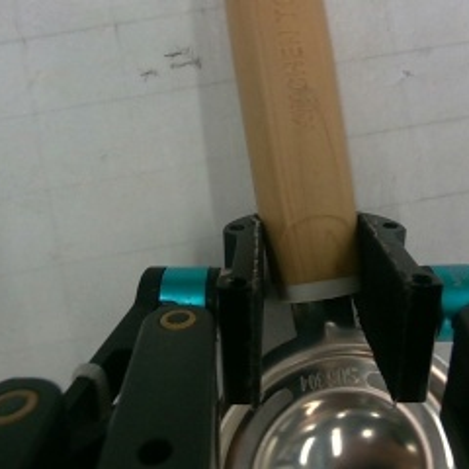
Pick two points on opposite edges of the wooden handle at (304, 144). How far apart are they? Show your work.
Physical size ≈ 1.9 cm
Endpoints: (248, 154), (345, 138)
Apparent size = √((345 − 248)² + (154 − 138)²) = 98 px
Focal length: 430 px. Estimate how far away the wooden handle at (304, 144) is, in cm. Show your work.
Depth = focal length × physical size ÷ apparent size = 430 × 1.9 ÷ 98 = 8.3 cm
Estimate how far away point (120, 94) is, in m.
0.11
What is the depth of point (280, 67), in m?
0.08
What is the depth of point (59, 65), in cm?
10.7
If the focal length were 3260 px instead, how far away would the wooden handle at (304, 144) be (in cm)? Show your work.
Depth = focal length × physical size ÷ apparent size = 3260 × 1.9 ÷ 98 = 63.2 cm
